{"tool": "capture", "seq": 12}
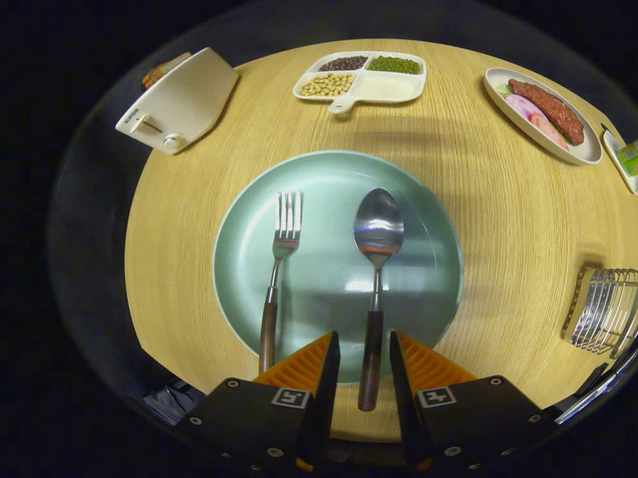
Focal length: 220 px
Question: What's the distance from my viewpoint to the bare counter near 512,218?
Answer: 14.1 centimeters

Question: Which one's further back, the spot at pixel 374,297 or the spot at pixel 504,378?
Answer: the spot at pixel 374,297

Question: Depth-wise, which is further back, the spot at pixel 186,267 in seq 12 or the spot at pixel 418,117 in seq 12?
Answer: the spot at pixel 186,267 in seq 12

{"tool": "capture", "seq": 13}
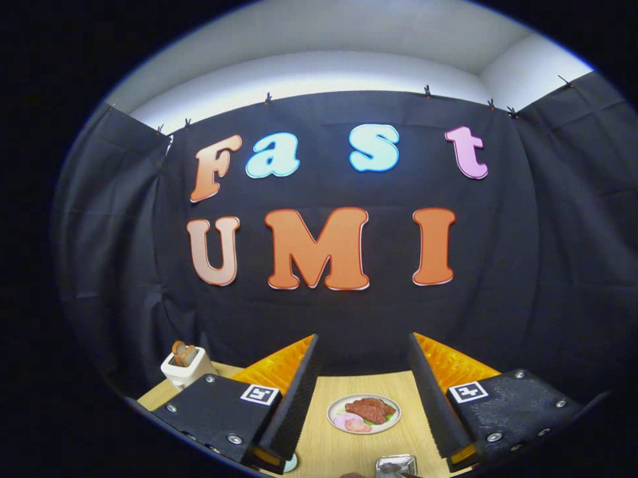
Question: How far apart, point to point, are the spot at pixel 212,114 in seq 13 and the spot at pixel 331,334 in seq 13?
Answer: 139.6 centimeters

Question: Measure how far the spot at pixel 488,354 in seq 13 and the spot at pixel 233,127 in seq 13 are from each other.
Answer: 167.2 centimeters

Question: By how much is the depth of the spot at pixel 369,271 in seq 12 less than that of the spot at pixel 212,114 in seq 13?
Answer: 75.2 centimeters

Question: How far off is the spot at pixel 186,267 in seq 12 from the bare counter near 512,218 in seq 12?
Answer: 38.0 centimeters

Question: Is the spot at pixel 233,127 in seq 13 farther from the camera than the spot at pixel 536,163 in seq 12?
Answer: yes

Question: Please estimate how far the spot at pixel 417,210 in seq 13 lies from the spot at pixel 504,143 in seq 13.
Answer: 61.8 centimeters

